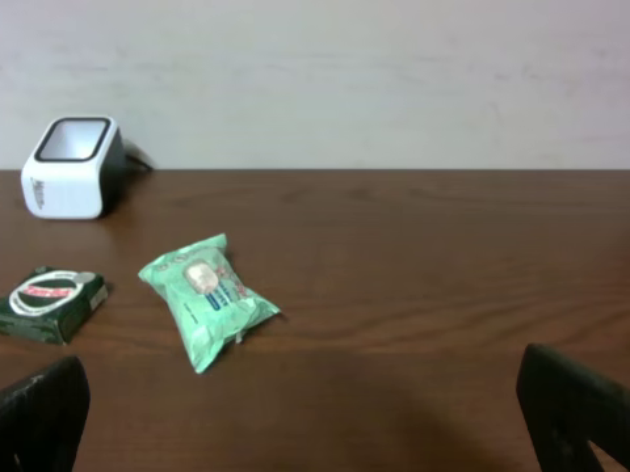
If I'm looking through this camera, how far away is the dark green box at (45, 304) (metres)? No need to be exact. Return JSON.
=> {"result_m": 0.31}
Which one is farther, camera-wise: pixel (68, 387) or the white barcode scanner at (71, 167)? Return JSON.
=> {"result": "white barcode scanner at (71, 167)"}
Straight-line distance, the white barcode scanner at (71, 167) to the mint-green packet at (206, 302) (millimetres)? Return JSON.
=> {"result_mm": 260}
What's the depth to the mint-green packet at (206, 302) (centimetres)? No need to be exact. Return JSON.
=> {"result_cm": 31}
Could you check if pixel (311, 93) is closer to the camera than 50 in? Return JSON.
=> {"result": true}
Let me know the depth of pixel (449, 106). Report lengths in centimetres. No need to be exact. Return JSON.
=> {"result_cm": 58}
